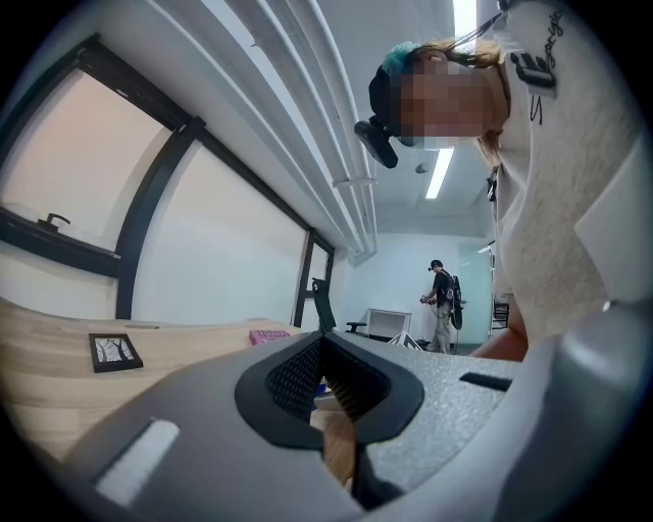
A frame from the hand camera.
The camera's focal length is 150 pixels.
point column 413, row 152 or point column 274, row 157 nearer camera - point column 274, row 157
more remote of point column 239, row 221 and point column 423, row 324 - point column 423, row 324
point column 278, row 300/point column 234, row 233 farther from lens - point column 278, row 300
